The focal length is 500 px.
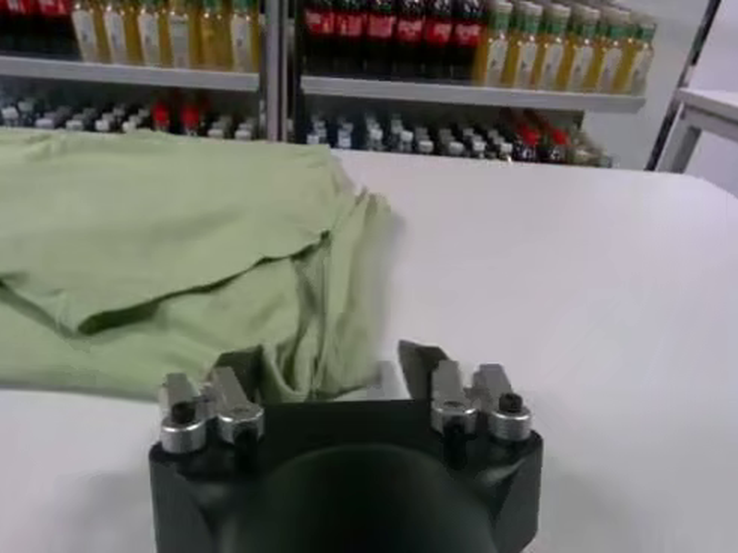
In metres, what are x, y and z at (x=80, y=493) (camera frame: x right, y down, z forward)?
(-0.097, 0.073, 0.160)

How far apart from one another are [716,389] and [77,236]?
14.09 inches

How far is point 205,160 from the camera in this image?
43.0 cm

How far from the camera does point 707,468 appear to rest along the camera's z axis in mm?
195

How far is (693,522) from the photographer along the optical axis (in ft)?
0.57

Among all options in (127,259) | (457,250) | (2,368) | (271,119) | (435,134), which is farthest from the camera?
(435,134)

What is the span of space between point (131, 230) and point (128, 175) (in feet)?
0.33

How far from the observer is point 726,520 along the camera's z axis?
6.93 inches

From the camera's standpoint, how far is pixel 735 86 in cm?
205.7

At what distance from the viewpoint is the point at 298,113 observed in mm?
1229

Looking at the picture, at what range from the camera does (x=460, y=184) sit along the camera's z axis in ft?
1.43

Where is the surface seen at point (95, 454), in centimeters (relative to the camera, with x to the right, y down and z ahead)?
(-10.0, 6.5, 17.4)

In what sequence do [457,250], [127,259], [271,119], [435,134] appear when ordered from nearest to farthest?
[127,259] < [457,250] < [271,119] < [435,134]

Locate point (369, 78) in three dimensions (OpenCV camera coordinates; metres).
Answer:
(-0.002, -0.484, 1.224)

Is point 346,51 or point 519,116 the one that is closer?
point 346,51

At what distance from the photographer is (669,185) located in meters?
0.48

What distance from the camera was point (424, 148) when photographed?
1.31 meters

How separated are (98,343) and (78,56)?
1.23 m

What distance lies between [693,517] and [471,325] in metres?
0.12

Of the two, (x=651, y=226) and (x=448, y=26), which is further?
(x=448, y=26)

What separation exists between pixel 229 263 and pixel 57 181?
0.18 m

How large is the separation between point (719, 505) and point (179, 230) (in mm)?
306

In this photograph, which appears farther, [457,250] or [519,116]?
[519,116]
